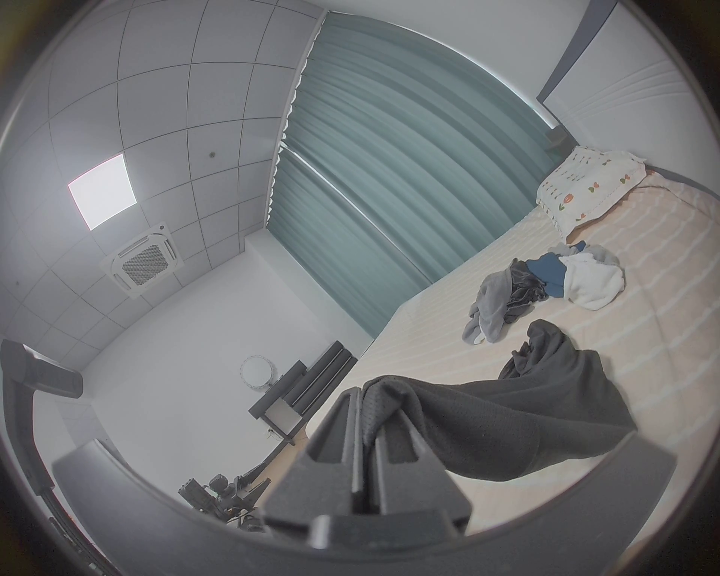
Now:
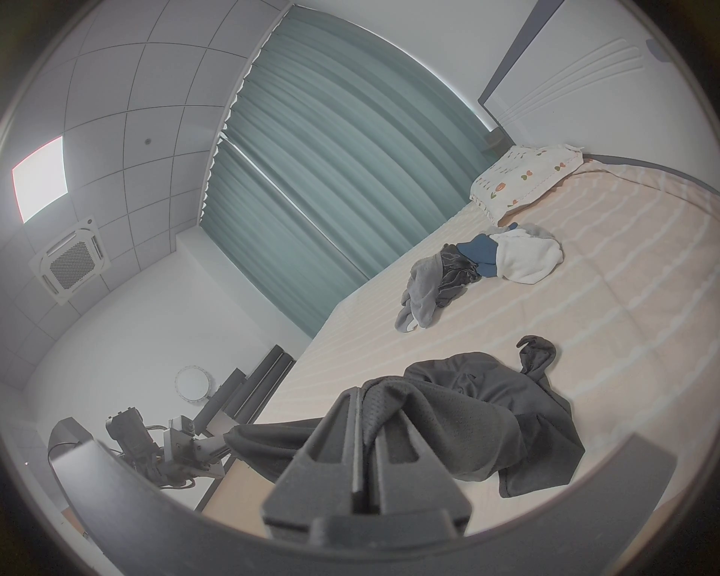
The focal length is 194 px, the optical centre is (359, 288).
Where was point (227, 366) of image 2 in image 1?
[290, 358]
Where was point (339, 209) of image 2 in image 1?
[402, 212]
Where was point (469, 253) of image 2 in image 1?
[538, 271]
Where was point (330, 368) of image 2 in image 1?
[395, 370]
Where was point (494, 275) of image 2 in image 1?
[561, 296]
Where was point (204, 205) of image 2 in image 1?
[269, 209]
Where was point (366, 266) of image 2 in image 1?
[428, 268]
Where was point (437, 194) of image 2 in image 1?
[502, 195]
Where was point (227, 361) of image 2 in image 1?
[290, 353]
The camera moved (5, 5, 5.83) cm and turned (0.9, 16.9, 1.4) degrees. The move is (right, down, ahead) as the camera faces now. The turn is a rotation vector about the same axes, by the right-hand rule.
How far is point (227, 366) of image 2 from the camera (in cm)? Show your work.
Match in image 1: (290, 358)
Lens distortion: too large to triangulate
Depth ≈ 233.8 cm
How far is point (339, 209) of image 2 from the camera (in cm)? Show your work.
Match in image 1: (402, 212)
Lens distortion: small
Corrected for the turn = (402, 212) rotated by (-0.9, -16.9, -1.4) degrees = (342, 217)
Parallax in y = 217 − 209 = 8 px, too small to triangulate
Depth ≈ 175.6 cm
